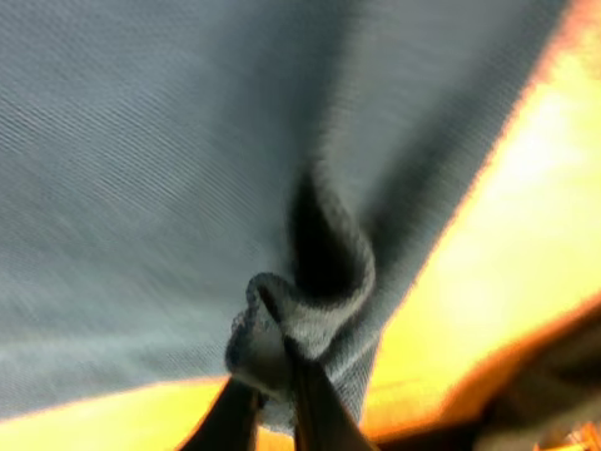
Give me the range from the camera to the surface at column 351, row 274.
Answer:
4.4 inches
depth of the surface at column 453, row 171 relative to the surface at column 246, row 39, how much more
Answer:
1.3 inches
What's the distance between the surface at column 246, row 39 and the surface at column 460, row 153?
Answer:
2.3 inches
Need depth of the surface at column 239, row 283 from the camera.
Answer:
4.5 inches
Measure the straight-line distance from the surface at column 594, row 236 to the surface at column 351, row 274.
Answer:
3.6 inches
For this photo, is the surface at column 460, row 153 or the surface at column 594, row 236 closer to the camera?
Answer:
the surface at column 460, row 153
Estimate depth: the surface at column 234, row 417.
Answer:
2.5 inches
